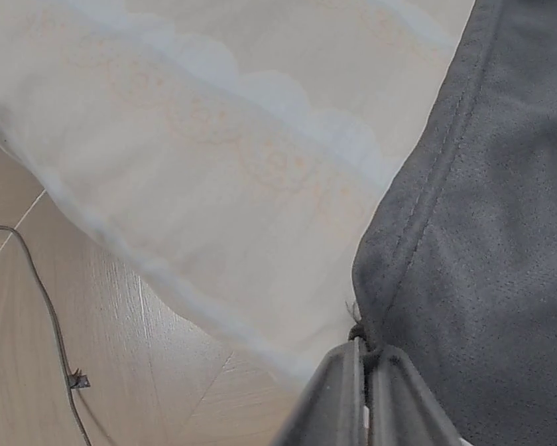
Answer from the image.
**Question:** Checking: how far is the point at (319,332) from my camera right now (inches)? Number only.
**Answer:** 4.1

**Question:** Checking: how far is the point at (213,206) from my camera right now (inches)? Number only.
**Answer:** 4.3

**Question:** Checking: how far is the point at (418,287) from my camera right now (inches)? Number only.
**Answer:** 4.2

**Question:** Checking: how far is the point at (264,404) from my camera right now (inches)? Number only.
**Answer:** 19.0

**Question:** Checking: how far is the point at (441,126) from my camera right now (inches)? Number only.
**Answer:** 4.4

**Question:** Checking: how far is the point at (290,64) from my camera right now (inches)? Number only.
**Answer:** 4.6

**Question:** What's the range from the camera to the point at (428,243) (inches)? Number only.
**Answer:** 4.1

